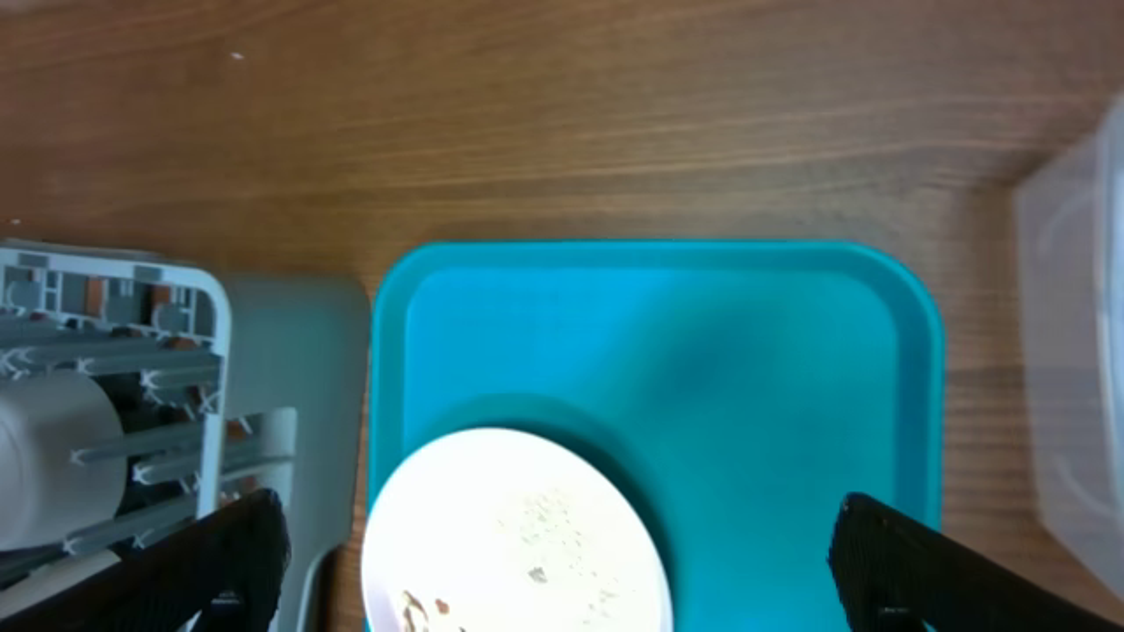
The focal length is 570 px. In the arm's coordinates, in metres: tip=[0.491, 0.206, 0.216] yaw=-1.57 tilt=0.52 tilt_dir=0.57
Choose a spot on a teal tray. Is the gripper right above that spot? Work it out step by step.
Teal tray: at (724, 362)
Going straight down, the gripper lands at: (681, 379)
Offset right in the image ≈ 0.022 m
Offset up in the image ≈ 0.009 m
Image right, in the arm's axes = (cos(yaw), sin(yaw)) = (cos(-1.57), sin(-1.57)) = (0.001, -1.000)
Image up, in the arm's axes = (-sin(yaw), cos(yaw)) = (1.000, 0.001)
Move = offset right × image right + offset up × image up = 0.022 × (0.001, -1.000) + 0.009 × (1.000, 0.001) = (0.009, -0.022) m
Target = tip + move = (0.491, 0.206) + (0.009, -0.022) = (0.500, 0.184) m
Length of the move = √(0.009² + (-0.022)²) = 0.024 m
Lined up (within 0.02 m)? 0.024 ≥ 0.02, so no
